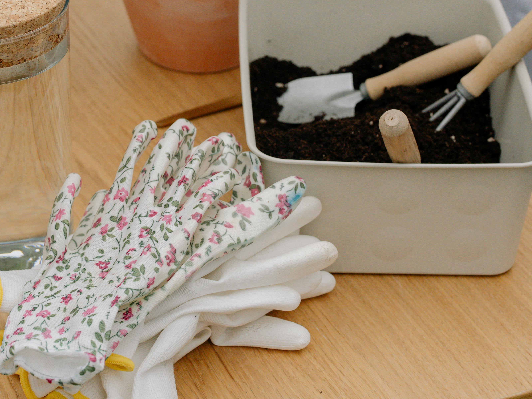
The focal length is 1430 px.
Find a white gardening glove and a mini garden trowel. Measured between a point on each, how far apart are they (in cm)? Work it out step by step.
White gardening glove: at (123, 256), depth ≈ 85.5 cm
Mini garden trowel: at (346, 97), depth ≈ 98.3 cm
Offset in the image plane ≈ 17.4 cm
Depth offset = 98.3 - 85.5 = 12.8 cm
Distance = sqrt(offset in the image plane^2 + depth offset^2) = sqrt(17.4^2 + 12.8^2) = 21.6 cm
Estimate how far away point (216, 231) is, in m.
0.861
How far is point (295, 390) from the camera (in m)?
0.849
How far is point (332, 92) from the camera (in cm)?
98.6
